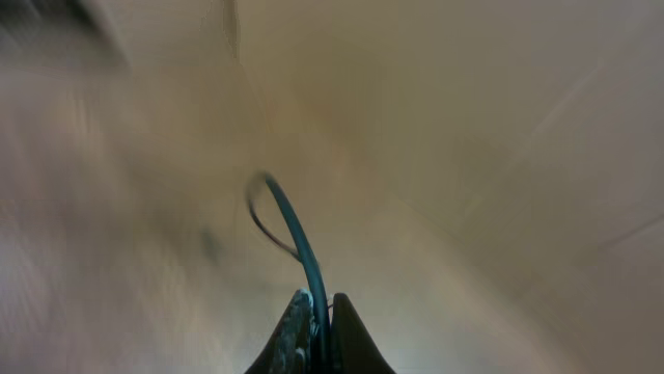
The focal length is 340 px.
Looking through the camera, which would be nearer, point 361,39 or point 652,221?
point 652,221

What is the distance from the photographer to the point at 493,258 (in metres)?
0.53

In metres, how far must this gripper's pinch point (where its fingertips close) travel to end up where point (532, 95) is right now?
0.37

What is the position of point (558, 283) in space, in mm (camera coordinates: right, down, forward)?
(313, 133, 454)

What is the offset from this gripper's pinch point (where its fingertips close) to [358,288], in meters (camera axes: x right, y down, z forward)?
(0.046, 0.125, 0.428)

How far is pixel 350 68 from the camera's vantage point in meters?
0.57

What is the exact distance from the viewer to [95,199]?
0.57 m

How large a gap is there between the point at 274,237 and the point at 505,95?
390mm

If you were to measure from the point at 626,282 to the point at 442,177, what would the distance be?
251 millimetres

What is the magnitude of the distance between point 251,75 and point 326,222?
42.1cm

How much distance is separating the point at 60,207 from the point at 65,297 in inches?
6.43

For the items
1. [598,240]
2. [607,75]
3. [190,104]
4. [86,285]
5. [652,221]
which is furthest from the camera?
[190,104]

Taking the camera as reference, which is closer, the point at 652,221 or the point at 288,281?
the point at 652,221

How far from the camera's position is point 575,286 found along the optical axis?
0.44 m

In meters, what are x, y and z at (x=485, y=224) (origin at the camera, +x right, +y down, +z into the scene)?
(0.235, 0.060, 0.505)

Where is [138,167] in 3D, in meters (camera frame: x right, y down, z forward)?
(-0.349, -0.032, 0.613)

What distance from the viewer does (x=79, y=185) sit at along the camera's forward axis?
582 mm

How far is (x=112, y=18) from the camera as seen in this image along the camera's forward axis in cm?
70.5

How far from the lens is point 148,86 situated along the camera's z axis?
29.03 inches

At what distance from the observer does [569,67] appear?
0.32 m

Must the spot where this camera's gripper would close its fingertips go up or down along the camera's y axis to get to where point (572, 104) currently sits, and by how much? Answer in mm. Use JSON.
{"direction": "up", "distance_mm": 116}

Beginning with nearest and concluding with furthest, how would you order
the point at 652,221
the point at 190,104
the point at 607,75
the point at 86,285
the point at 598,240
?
the point at 607,75 → the point at 652,221 → the point at 598,240 → the point at 86,285 → the point at 190,104

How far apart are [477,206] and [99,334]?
56.4 centimetres

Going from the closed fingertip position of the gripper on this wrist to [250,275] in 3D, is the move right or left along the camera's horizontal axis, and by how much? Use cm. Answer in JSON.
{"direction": "left", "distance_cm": 12.1}

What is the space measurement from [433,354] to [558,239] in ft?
0.76

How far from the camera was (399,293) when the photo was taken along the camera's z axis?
1.718 ft
